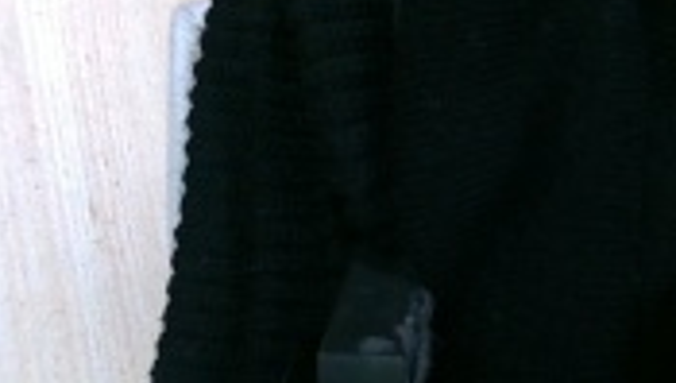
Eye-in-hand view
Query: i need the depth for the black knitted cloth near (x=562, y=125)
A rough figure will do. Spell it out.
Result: Nine centimetres.
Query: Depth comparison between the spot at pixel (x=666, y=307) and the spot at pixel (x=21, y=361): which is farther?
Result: The spot at pixel (x=21, y=361).
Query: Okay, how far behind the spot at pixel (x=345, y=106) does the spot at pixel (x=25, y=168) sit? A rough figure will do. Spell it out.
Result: Sixteen centimetres.
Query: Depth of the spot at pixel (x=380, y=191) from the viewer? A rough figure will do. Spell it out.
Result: Ten centimetres.
